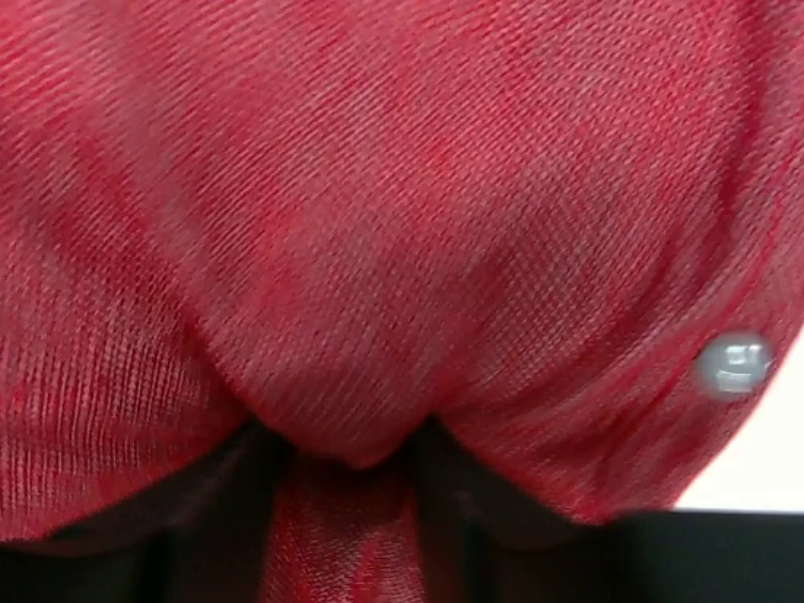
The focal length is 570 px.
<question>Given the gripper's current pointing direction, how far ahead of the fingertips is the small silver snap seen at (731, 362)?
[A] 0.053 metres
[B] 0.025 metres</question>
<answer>B</answer>
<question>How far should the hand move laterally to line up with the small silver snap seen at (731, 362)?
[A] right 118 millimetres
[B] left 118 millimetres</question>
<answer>A</answer>
